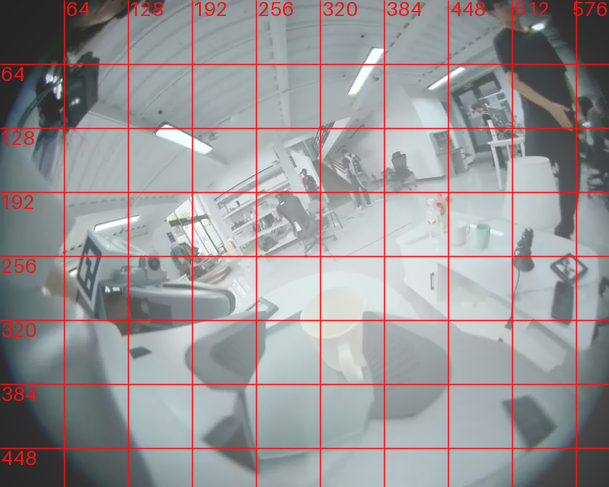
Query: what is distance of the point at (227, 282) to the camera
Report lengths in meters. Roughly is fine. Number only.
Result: 3.2
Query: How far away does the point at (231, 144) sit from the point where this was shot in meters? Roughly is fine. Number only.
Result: 2.8
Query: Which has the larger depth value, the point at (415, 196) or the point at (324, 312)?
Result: point at (415, 196)
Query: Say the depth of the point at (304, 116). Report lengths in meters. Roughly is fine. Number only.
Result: 3.0
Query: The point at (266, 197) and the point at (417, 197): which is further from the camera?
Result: point at (266, 197)
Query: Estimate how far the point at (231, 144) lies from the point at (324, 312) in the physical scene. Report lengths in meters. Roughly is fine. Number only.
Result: 4.0
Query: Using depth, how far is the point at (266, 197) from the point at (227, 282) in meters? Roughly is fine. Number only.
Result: 2.3
